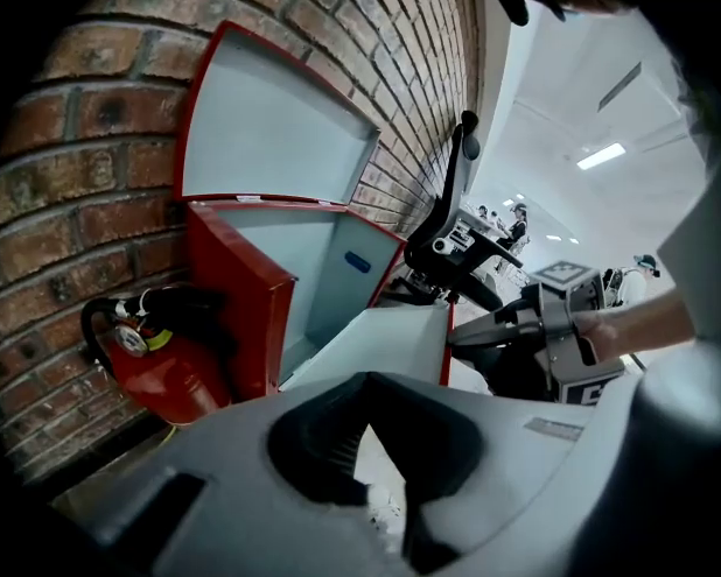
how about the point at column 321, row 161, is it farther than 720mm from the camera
No
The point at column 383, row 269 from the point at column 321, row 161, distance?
About 267mm
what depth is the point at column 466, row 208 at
About 1106mm
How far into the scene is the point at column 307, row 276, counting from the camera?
About 464mm
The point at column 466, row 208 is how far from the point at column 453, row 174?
About 621mm
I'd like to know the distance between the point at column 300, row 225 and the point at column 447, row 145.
About 1025mm
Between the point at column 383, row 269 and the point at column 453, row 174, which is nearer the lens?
The point at column 383, row 269
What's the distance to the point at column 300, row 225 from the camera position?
About 336mm
